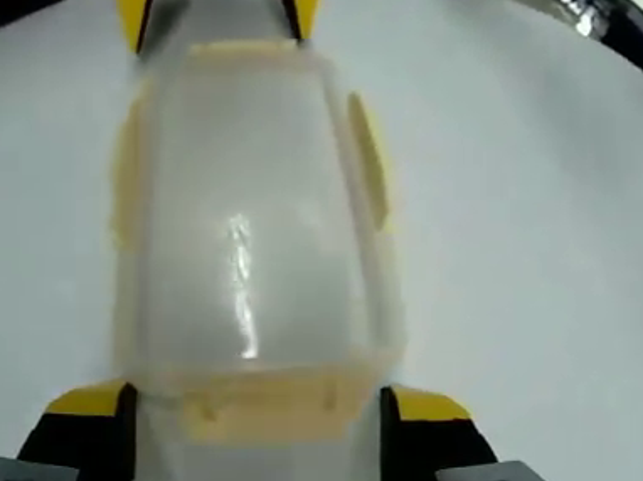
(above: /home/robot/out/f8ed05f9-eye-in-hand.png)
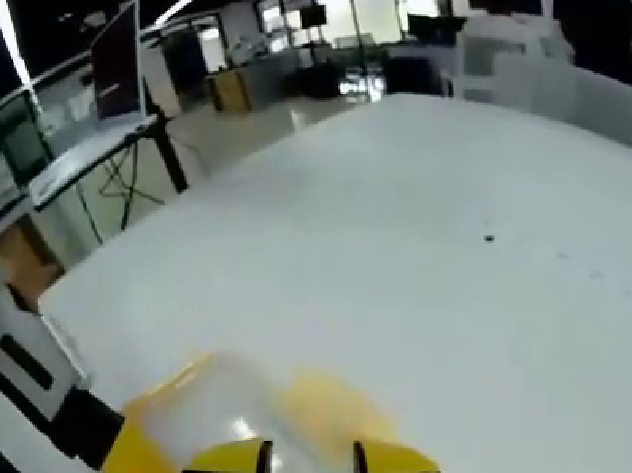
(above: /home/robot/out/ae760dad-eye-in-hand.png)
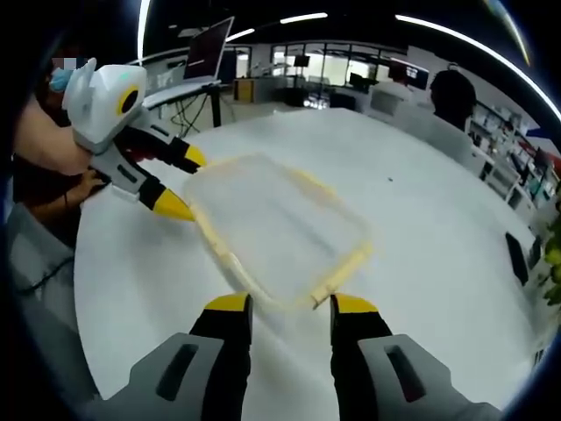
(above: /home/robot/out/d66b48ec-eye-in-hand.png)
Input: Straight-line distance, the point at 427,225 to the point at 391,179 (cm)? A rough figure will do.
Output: Approximately 13cm.
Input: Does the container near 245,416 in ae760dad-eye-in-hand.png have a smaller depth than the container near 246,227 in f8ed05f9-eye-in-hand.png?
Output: No.
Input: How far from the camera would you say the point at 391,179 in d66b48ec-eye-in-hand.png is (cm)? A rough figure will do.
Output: Approximately 34cm.
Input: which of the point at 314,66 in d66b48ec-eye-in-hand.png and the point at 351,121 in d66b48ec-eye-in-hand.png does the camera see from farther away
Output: The point at 314,66 in d66b48ec-eye-in-hand.png.
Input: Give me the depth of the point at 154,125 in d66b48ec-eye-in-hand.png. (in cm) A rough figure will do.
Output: Approximately 15cm.
